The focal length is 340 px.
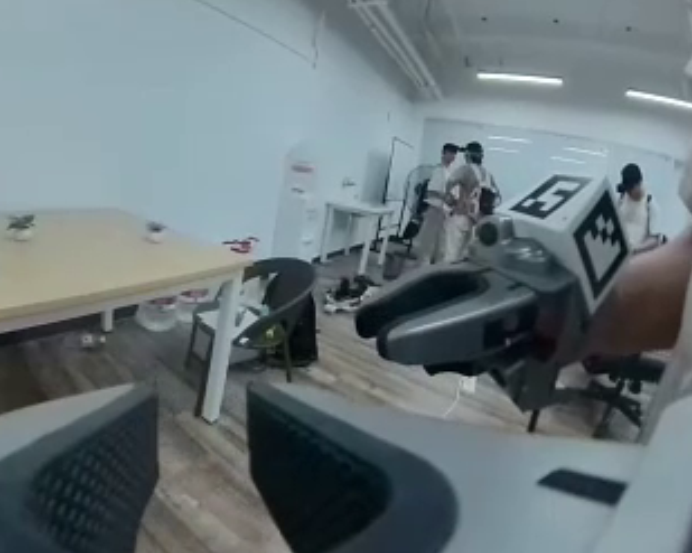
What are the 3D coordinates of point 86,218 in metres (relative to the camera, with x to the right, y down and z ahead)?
(-1.224, -0.247, 1.278)

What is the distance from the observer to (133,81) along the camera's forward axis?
151.6 cm

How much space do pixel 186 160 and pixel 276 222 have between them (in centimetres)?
135.5

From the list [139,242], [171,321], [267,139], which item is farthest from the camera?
[267,139]

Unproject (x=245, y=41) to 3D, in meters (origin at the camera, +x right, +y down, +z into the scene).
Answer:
(-0.692, -1.916, 2.270)

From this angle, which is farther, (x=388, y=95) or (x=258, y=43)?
(x=388, y=95)

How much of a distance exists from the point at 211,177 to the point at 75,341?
1551mm

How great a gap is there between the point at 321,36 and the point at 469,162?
7.038 feet

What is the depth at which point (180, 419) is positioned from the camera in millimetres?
1467

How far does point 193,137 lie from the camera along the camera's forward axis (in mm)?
2082

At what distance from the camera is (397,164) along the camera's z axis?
5485 mm

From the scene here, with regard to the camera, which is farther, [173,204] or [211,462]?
[173,204]

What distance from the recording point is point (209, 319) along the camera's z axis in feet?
5.245

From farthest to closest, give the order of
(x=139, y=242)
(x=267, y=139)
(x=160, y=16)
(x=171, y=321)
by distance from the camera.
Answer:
1. (x=267, y=139)
2. (x=171, y=321)
3. (x=160, y=16)
4. (x=139, y=242)

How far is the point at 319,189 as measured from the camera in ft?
11.783

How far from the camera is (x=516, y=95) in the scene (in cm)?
588.5

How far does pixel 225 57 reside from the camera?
2.128m

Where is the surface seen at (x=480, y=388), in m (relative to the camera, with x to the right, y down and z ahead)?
(0.942, 0.768, 2.474)

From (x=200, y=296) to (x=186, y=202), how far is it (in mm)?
751

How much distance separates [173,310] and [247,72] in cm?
204.0

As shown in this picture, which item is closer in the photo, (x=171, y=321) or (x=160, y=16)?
(x=160, y=16)

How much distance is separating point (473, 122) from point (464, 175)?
320.3 centimetres

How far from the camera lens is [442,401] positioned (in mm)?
2240
